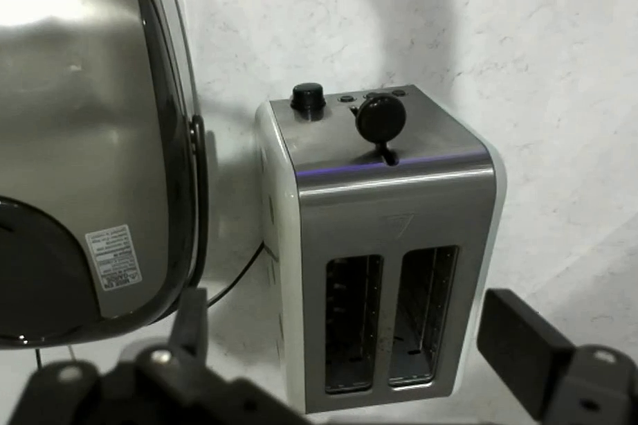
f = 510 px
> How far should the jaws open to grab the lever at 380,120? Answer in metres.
about 0.032m
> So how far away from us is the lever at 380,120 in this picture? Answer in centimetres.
about 32.7cm
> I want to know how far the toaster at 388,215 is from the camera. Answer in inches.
about 13.0in
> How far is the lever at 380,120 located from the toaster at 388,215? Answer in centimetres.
about 6.2cm
